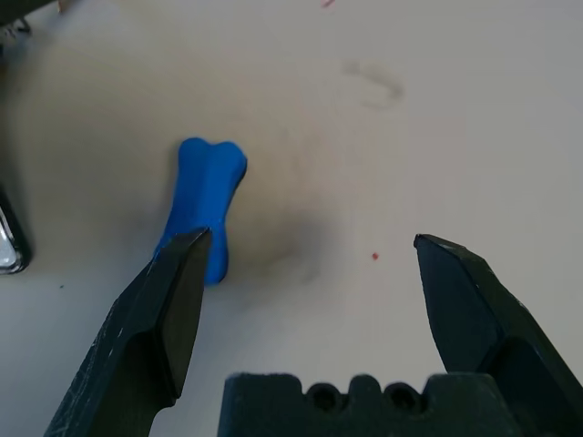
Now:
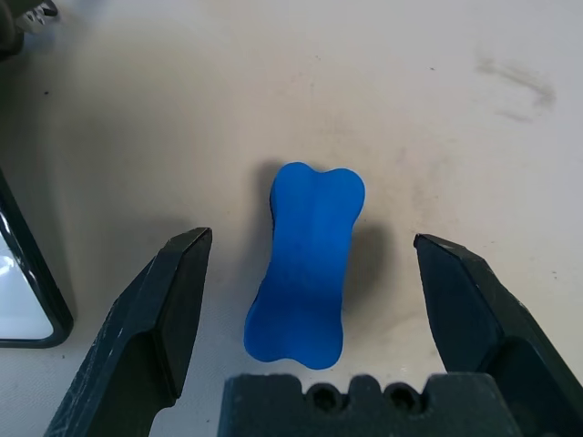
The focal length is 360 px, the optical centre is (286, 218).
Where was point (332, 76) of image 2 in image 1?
[233, 77]
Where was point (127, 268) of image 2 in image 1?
[74, 219]
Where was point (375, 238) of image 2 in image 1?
[261, 198]
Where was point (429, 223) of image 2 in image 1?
[302, 187]
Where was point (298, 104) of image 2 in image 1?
[206, 98]
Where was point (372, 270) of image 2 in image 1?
[257, 222]
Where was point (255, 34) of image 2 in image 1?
[177, 45]
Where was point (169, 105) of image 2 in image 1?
[111, 98]
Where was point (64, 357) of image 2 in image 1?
[23, 284]
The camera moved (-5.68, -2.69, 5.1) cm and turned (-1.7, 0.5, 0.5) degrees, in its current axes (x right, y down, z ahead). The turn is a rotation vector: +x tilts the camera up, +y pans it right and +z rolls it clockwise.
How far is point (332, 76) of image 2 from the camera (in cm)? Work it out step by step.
Same point in image 1: (233, 77)
Lens distortion: small
With the camera's turn undone = (233, 77) rotated by (1.7, -0.5, -0.5) degrees = (228, 65)
Parallax in x = 228 - 332 = -104 px
Pixels from centre = 228 - 286 = -58 px
Depth = (focal length * move right - pixels from centre * move ahead) / parallax = (360 * (-5.68) - (-58) * 5.1) / (-104) = (-2044.8 - (-295.8)) / (-104) = -1749 / (-104) = 16.8 cm
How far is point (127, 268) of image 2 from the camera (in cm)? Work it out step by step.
Same point in image 1: (74, 219)
Lens distortion: small
With the camera's turn undone = (74, 219) rotated by (1.7, -0.5, -0.5) degrees = (70, 210)
Parallax in y = 210 - 268 = -58 px
Pixels from centre = 210 - 218 = -8 px
Depth = (focal length * move down - pixels from centre * move ahead) / parallax = (360 * (-2.69) - (-8) * 5.1) / (-58) = (-968.4 - (-40.8)) / (-58) = -927.6 / (-58) = 16.0 cm
